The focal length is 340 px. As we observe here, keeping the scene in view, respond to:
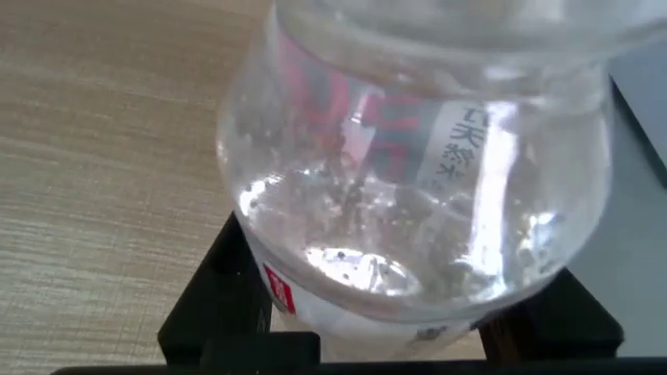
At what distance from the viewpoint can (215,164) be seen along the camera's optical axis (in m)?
0.210

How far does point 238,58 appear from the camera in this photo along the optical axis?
10.08 inches

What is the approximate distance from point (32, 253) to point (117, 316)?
2.05 inches

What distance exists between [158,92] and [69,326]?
0.478 ft

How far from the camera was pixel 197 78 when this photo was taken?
0.238 meters

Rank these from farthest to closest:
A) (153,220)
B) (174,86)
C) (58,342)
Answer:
1. (174,86)
2. (153,220)
3. (58,342)

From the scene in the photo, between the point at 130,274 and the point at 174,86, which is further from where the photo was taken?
the point at 174,86

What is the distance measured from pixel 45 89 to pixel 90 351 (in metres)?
0.158

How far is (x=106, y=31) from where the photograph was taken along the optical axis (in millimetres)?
236

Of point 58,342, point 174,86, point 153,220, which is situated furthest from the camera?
point 174,86

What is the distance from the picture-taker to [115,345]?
0.503 feet

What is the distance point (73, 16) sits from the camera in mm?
235

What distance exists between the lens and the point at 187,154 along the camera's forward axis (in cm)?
20.8

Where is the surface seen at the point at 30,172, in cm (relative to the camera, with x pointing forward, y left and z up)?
(18.0, 16.1, 0.7)

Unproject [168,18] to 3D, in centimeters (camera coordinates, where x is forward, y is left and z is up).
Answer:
(25.6, 12.3, 12.7)

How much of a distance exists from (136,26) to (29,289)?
18.7cm

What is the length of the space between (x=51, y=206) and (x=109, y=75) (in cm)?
9.5

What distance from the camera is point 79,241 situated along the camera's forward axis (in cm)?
17.0

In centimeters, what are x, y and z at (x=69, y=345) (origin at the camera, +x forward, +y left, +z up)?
(14.9, 11.6, -7.2)

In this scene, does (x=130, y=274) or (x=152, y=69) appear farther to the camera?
(x=152, y=69)

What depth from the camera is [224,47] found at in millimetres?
258
